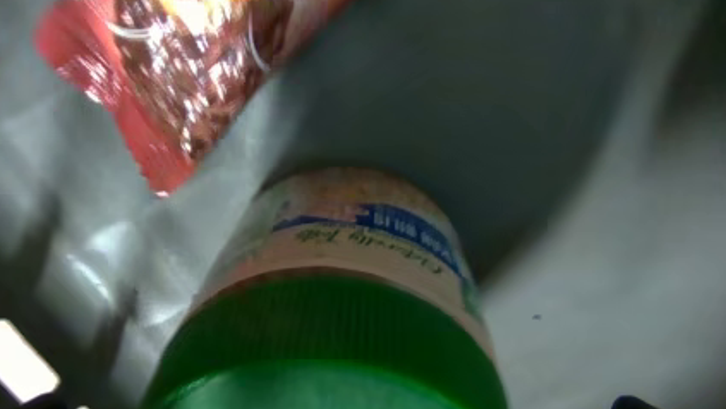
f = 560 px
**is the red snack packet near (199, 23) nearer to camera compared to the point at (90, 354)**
yes

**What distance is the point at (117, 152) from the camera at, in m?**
0.149 m

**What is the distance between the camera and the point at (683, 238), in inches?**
6.1 in

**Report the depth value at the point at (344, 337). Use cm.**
7.9 cm

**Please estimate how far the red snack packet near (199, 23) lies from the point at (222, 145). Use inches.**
1.4 in

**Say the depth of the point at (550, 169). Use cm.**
14.9 cm

